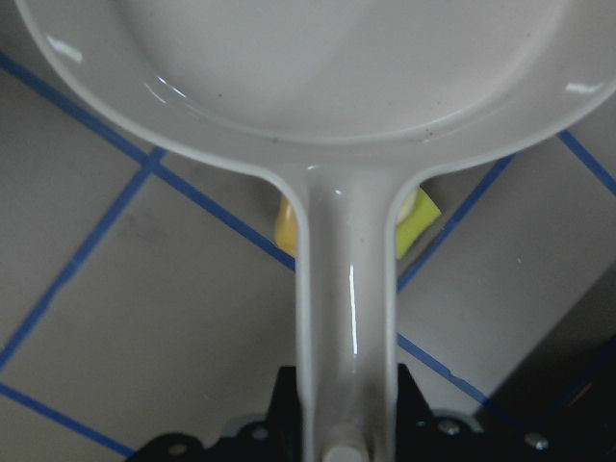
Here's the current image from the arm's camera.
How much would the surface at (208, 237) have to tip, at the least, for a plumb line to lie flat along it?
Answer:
90 degrees.
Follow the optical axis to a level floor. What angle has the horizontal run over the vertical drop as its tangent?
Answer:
18 degrees.
